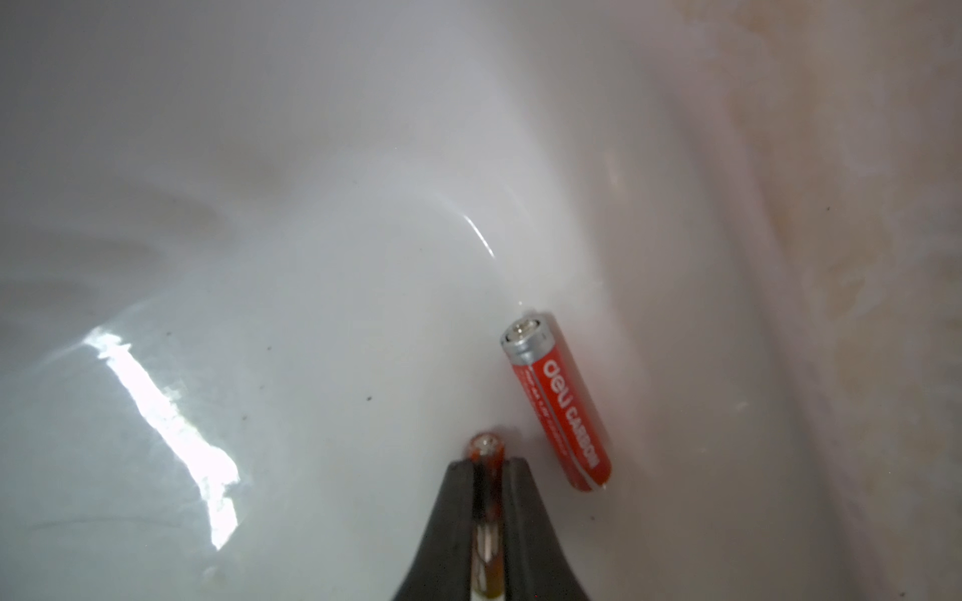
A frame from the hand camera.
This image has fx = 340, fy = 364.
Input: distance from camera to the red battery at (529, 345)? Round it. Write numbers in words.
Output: Nine centimetres.
